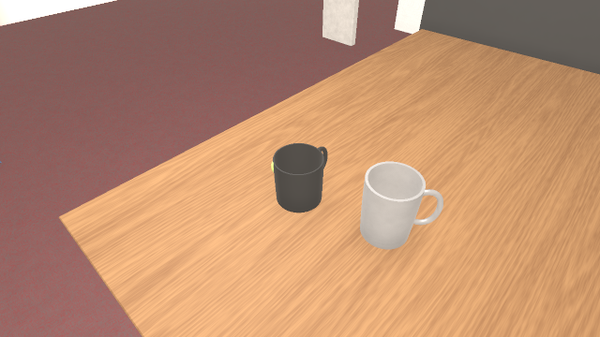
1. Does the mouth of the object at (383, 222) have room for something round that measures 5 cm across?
Yes
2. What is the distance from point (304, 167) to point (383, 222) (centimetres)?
22
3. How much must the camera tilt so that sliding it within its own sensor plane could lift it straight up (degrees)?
40
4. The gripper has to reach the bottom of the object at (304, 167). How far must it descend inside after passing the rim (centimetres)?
10
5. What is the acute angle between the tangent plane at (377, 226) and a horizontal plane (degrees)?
88
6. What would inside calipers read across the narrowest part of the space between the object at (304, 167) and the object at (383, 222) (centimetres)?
9
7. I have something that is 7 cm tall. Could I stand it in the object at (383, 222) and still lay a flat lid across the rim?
Yes
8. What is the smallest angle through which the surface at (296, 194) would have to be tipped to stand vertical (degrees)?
1
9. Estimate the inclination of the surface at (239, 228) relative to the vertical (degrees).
90
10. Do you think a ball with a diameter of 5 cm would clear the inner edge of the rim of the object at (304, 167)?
Yes
